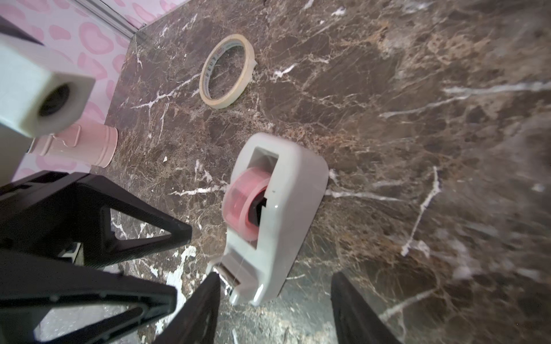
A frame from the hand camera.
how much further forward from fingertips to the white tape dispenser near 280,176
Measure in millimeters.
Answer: 45 millimeters
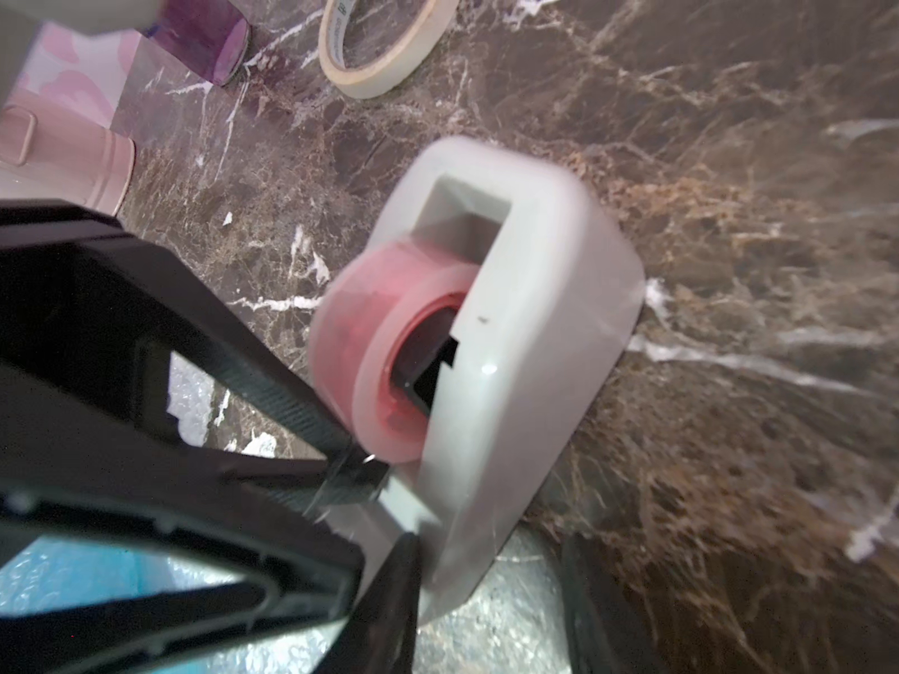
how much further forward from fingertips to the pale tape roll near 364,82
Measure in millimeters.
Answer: 149 millimeters
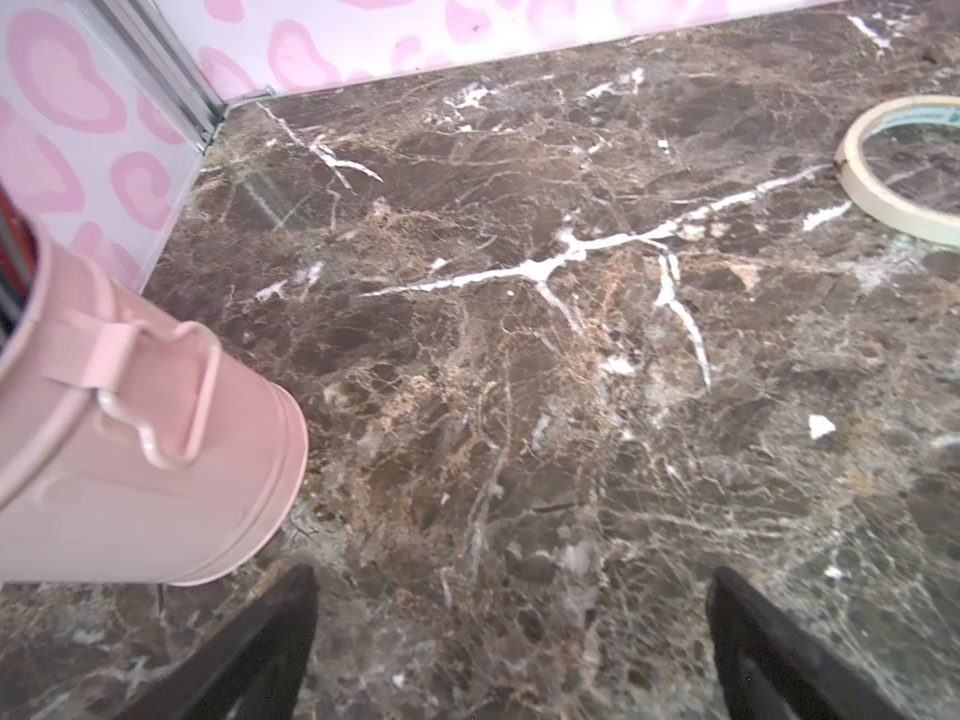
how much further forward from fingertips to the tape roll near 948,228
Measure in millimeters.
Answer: 129 millimeters
